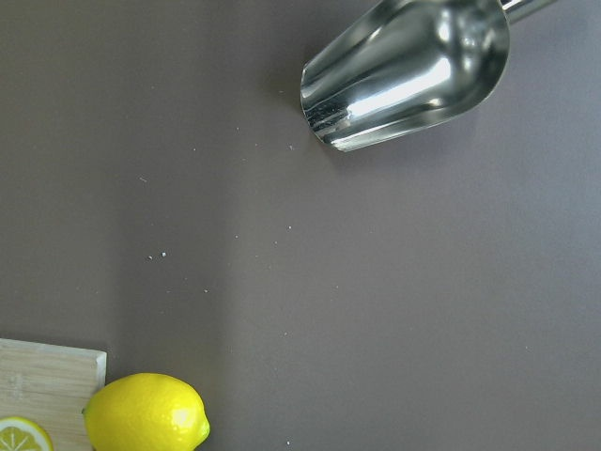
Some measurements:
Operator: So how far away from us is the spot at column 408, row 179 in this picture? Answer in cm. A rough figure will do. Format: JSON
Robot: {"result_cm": 35}
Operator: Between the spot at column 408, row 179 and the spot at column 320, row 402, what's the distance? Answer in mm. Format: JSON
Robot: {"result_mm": 198}
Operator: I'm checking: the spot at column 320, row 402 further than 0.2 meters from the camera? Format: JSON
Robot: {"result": true}
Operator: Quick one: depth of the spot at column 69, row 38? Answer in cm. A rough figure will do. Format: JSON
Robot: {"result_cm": 33}
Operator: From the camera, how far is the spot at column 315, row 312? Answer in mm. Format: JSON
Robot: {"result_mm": 355}
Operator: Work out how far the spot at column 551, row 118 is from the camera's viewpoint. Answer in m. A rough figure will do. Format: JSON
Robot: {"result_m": 0.34}
